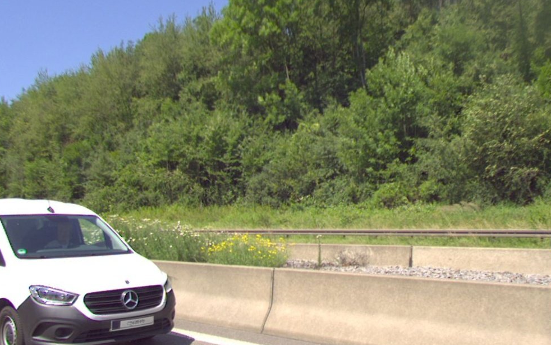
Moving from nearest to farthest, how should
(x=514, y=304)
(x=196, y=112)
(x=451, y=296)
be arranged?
(x=514, y=304)
(x=451, y=296)
(x=196, y=112)

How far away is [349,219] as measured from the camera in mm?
34043

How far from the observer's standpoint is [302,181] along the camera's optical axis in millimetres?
40926

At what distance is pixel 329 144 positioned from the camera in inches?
1638

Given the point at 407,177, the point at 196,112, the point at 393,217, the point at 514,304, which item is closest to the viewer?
the point at 514,304

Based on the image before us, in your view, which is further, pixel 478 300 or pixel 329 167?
pixel 329 167

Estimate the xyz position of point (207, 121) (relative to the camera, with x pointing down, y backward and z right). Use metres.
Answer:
(-4.47, -51.29, -6.11)

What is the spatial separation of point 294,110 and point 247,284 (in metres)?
42.0

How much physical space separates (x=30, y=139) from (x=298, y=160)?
52.0 m

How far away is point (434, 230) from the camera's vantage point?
94.4ft

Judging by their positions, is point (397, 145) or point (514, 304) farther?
point (397, 145)

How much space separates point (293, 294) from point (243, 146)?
40.9m

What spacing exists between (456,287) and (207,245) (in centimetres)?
538

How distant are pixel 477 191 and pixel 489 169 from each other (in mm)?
1452

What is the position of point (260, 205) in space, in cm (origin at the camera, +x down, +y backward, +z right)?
(254, -4398, -118)

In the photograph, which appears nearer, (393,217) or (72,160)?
(393,217)

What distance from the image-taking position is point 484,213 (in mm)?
29500

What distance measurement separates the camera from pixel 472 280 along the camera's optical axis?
6734 mm

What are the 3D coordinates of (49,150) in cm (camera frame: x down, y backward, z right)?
(-280, -7710, -3083)

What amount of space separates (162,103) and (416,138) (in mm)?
39596

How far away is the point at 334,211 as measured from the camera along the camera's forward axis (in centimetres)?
3712

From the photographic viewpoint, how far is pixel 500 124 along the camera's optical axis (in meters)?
30.2

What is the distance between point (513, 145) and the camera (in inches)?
1230
